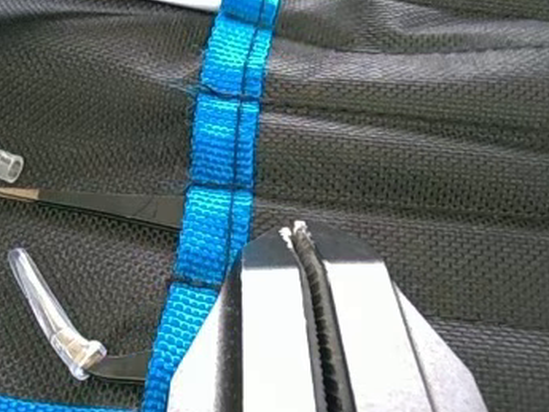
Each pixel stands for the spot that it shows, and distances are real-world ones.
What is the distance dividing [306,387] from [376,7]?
0.328 ft

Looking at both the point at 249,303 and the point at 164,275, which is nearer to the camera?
the point at 249,303

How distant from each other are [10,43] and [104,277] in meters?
0.056

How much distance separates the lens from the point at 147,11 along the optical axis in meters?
0.134

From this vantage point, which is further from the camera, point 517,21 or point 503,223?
point 517,21

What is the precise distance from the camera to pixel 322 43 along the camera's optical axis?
13.2cm

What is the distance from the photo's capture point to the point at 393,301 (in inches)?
2.87

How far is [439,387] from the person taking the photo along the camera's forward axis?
0.065m

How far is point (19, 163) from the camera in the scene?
0.116 metres

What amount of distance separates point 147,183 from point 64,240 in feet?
0.061

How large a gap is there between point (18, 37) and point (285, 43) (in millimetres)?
56

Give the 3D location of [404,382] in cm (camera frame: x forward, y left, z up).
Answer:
(6.4, -1.3, -1.8)

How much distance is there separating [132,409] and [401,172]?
0.062 m

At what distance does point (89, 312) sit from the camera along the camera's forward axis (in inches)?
4.11

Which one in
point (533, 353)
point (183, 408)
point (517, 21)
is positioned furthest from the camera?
point (517, 21)

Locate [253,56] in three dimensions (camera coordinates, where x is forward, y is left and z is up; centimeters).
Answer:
(12.5, 0.4, 3.0)

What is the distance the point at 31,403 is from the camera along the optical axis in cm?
9.4

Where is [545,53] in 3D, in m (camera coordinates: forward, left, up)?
(0.129, -0.054, 0.031)

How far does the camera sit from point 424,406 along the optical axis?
0.062 m

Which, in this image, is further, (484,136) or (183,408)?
(484,136)

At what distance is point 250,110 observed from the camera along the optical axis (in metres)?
0.119

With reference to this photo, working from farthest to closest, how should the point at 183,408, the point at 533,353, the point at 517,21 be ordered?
1. the point at 517,21
2. the point at 533,353
3. the point at 183,408
